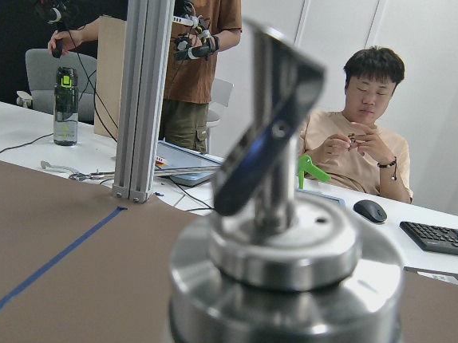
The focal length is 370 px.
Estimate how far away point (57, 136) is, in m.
1.142
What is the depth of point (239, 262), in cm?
14.6
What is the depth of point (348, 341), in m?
0.140
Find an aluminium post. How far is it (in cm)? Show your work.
Location: (144, 95)
Opposite edges: (121, 98), (162, 102)
Size in pixels = sqrt((162 - 121)^2 + (102 - 98)^2) = 41 px
True size: about 6.4 cm
Depth = focal length * true size / size in pixels = 370 * 6.4 / 41 = 57.8 cm
